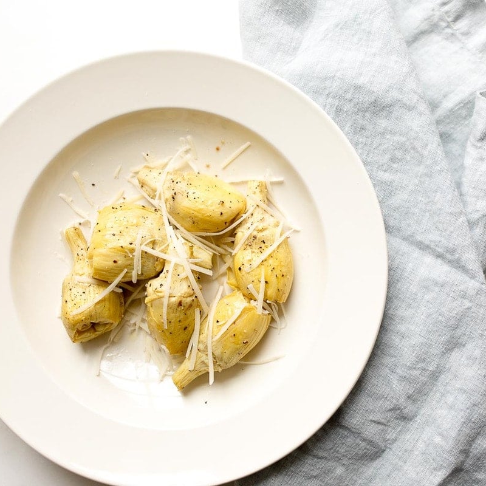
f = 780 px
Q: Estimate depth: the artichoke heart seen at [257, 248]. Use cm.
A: 43.1 centimeters
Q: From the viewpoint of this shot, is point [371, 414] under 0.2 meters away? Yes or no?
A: no
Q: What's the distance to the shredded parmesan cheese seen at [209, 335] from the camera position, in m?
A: 0.424 meters
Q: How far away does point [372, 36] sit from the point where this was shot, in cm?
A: 45.0 centimeters
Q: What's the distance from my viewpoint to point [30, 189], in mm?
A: 433 millimeters
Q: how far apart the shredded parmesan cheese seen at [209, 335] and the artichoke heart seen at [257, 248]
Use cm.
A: 5.4 centimeters
